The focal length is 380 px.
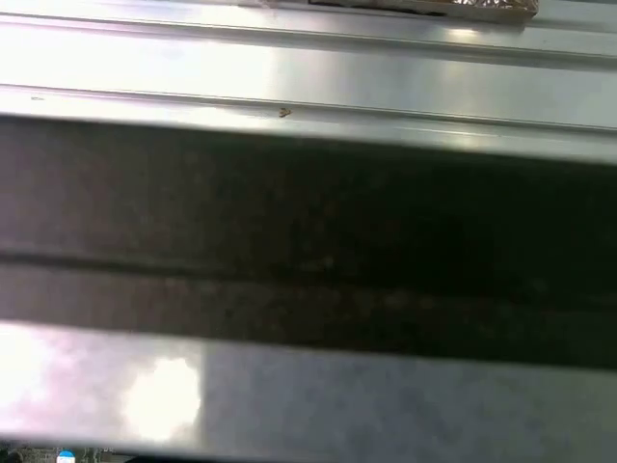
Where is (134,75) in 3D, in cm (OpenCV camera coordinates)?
(-9.2, -8.5, 20.2)

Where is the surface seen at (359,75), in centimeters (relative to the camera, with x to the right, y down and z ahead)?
(2.8, -8.5, 20.3)

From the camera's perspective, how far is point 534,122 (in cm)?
20.1

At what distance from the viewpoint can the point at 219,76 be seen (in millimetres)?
203

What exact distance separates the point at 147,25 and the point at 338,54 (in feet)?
0.342

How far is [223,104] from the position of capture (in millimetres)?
204

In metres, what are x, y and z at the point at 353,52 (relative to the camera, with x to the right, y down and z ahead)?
(0.025, -0.098, 0.204)

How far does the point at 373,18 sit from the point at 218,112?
98mm

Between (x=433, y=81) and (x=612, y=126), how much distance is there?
0.317 feet

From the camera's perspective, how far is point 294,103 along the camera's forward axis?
20.4 cm

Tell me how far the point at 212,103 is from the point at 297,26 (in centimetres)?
6.2

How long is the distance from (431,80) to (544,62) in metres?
0.062

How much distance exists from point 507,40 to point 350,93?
9.0cm

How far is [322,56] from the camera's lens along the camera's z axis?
0.204 m

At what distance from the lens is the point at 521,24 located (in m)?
0.204

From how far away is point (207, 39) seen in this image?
0.670 feet

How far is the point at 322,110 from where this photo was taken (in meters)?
0.204

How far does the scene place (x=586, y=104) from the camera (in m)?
0.201
